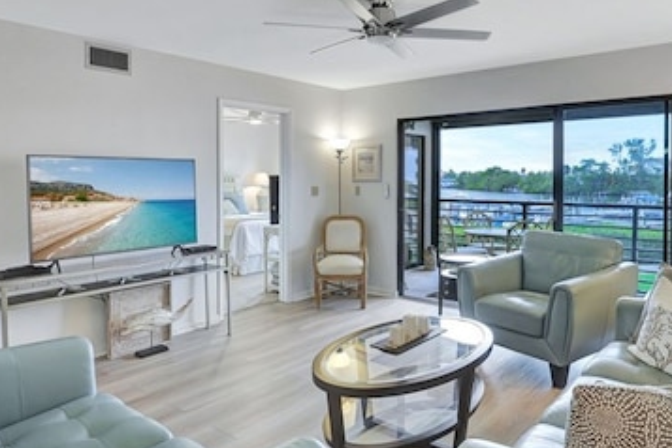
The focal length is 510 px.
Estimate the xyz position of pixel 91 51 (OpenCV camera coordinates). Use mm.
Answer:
(-1797, -1287, 3780)

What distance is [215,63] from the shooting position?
451 centimetres

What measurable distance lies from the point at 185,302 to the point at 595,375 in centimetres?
336

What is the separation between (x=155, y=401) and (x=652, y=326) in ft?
8.97

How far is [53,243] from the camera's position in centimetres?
354

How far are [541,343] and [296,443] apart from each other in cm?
219

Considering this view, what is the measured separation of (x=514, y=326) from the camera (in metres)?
3.25

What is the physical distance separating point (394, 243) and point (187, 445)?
12.9ft

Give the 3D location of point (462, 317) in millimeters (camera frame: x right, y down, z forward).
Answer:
(887, 634, 3555)

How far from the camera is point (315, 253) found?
17.6 feet

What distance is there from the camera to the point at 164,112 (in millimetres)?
4260

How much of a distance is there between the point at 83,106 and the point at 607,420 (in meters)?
3.85

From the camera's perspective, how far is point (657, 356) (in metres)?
2.15

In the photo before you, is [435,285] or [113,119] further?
[435,285]

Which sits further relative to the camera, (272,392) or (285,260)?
(285,260)

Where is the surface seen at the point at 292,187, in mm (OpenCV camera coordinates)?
(-441, -408, 5404)

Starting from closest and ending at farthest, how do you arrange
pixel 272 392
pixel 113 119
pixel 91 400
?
1. pixel 91 400
2. pixel 272 392
3. pixel 113 119

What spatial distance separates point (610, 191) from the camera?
4212 millimetres

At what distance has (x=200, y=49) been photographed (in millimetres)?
4081

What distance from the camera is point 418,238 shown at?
19.3 feet

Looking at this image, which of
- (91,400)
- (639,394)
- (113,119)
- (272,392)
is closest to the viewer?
(639,394)

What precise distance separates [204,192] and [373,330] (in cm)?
229
